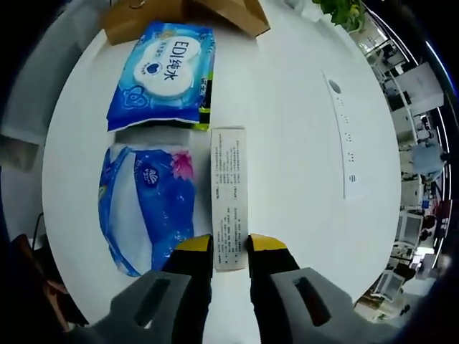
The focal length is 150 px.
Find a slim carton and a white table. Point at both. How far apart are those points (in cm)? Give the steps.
Slim carton: at (229, 197), depth ≈ 11.2 cm
White table: at (301, 143), depth ≈ 20.5 cm
Difference across the image ≈ 12.1 cm
Depth difference = 20.5 − 11.2 = 9.3 cm
Distance = √(difference across the image² + depth difference²) = √(12.1² + 9.3²) = 15.3 cm
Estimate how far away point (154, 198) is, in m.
0.105
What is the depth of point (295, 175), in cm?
19.6
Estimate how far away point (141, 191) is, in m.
0.100
